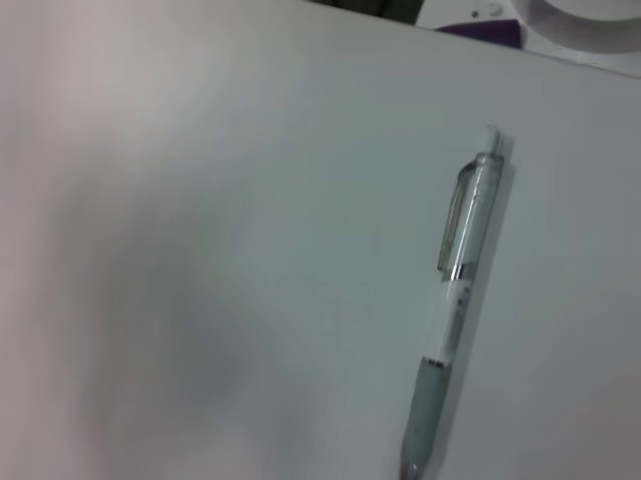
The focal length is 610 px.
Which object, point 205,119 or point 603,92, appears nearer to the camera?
point 603,92

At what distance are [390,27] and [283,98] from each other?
0.057 metres

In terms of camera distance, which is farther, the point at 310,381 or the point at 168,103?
the point at 168,103

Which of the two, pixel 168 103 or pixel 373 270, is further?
pixel 168 103

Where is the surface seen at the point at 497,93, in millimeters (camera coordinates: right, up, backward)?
(76, 62, -255)

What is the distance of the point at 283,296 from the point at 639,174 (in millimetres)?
152

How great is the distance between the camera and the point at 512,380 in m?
0.242

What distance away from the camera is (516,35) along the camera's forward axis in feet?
2.572

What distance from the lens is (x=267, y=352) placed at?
0.274 metres

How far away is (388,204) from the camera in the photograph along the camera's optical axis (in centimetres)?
26.4

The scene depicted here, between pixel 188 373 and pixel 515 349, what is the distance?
0.145m

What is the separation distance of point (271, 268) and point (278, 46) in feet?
0.344

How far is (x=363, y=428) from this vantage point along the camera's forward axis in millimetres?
257

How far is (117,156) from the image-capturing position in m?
0.309

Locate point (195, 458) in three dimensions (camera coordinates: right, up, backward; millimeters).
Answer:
(-54, -98, -280)

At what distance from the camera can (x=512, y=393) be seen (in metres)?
0.241

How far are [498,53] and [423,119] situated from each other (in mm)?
40

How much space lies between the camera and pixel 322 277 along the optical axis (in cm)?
26.9

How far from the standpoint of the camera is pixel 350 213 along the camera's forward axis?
0.881 feet

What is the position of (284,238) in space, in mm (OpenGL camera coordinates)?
(-13, 2, -277)

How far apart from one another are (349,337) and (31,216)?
18.1cm
